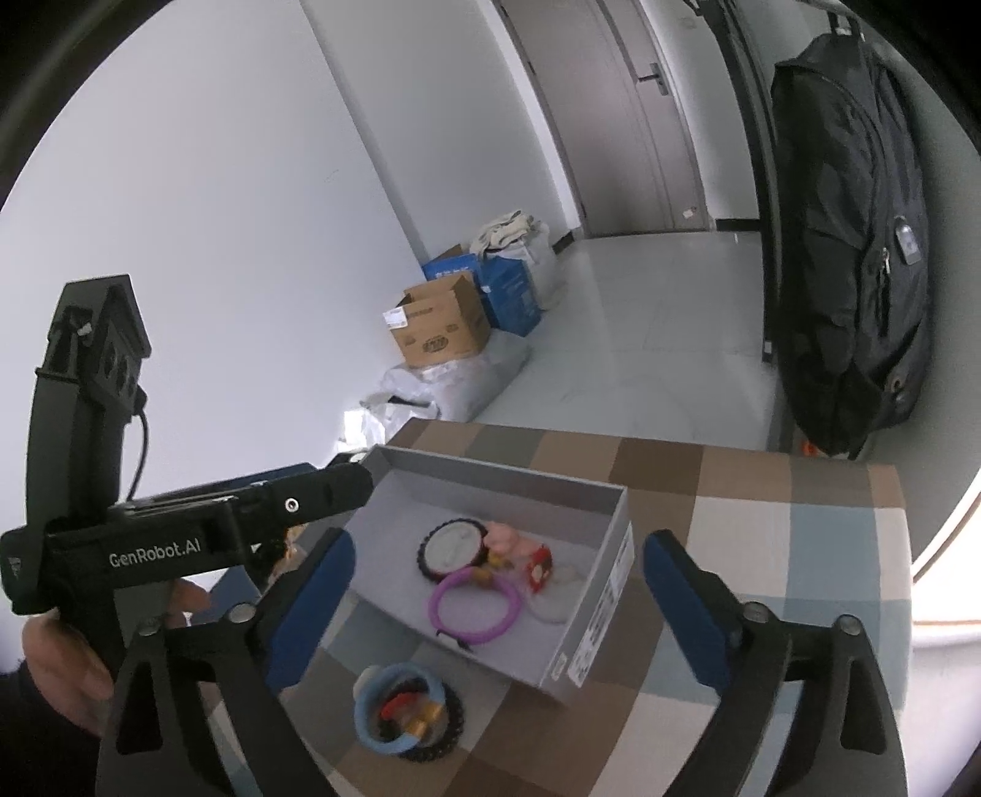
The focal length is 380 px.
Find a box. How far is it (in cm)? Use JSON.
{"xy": [437, 322], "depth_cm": 107.4}
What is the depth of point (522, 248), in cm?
130.0
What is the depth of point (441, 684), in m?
0.163
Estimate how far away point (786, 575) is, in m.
0.147
